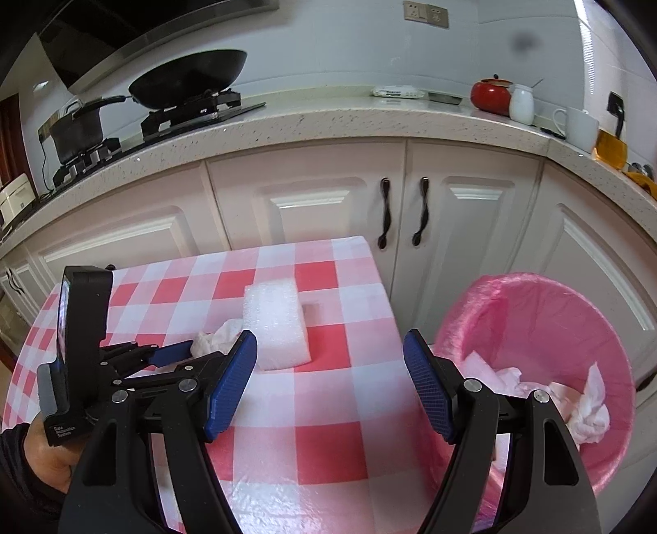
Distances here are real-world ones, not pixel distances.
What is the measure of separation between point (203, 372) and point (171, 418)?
0.092 ft

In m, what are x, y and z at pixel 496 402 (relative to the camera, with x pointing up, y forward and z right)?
(-0.043, 0.061, 0.054)

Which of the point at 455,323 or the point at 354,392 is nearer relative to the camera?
the point at 455,323

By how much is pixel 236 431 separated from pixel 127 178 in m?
0.374

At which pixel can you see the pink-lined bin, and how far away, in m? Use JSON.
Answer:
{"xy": [534, 312], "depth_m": 0.223}

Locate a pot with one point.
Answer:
(78, 127)

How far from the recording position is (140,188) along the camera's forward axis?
31.0 centimetres

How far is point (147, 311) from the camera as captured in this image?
30.0 centimetres

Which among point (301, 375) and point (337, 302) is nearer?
point (301, 375)

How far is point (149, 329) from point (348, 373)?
269 mm

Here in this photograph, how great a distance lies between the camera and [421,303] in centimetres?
55.2

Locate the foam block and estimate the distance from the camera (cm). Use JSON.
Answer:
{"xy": [275, 329], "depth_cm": 20.2}

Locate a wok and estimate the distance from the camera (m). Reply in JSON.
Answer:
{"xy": [189, 78], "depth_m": 0.352}

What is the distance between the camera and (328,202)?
37.8cm

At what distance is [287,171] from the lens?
0.337 metres

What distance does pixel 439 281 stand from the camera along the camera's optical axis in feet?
1.672

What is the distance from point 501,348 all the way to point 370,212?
0.283 m

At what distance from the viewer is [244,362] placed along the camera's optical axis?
0.099 m

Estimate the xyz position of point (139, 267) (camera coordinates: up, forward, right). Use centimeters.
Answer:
(0.8, 38.5, -36.5)

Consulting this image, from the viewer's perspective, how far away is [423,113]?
26.3 cm

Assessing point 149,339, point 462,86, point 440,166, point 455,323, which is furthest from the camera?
point 462,86
